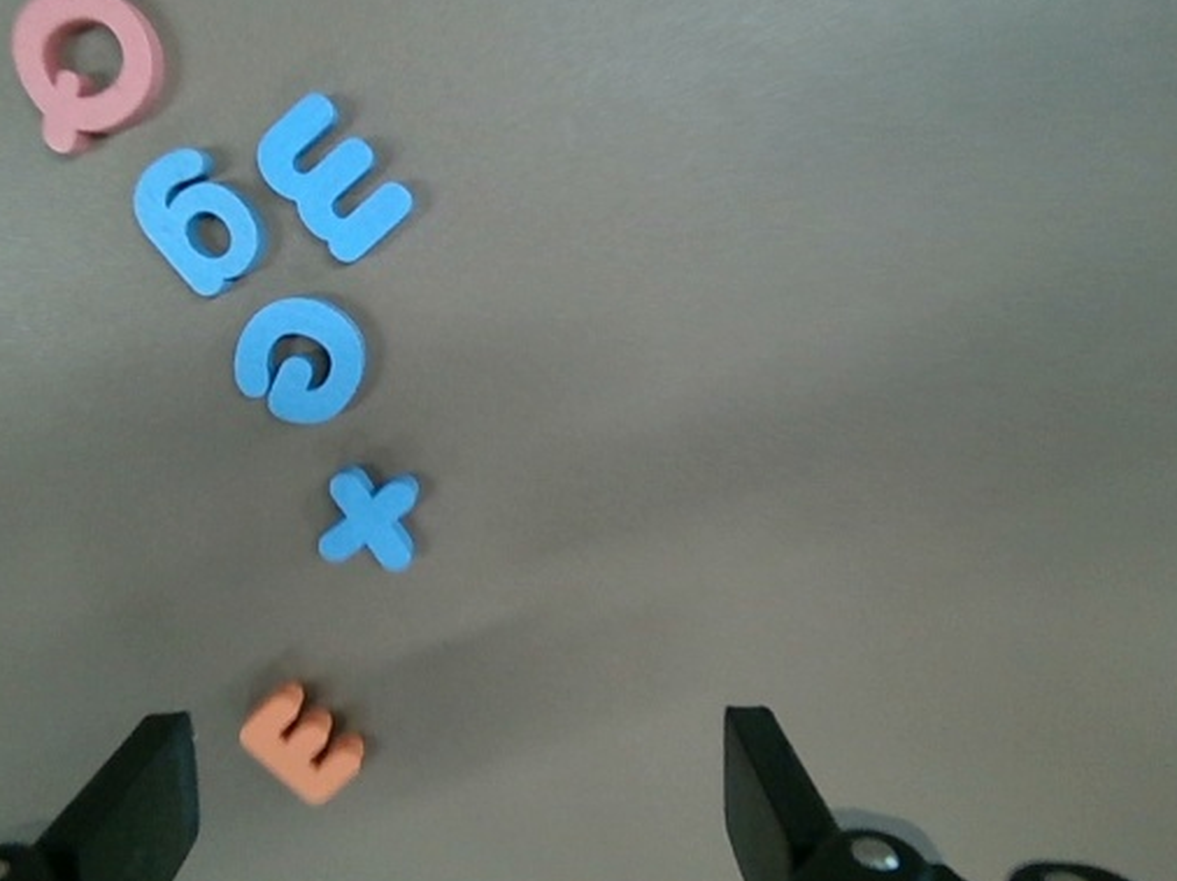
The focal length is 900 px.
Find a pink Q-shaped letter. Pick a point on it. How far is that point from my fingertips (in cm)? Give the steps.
Where the fingertips would meet: at (460, 726), depth ≈ 16.4 cm
Pink Q-shaped letter: at (77, 115), depth ≈ 21.1 cm
Ahead = object depth - fingertip depth = 21.1 - 16.4 = 4.7 cm
Right of the fingertips ≈ -9.3 cm
Down from the fingertips ≈ -12.7 cm
Straight-line distance = √(ahead² + right² + down²) = √(4.7² + (-9.3)² + (-12.7)²) = 16.4 cm
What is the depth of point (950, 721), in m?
0.258
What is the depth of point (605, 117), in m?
0.221
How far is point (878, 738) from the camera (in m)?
0.258
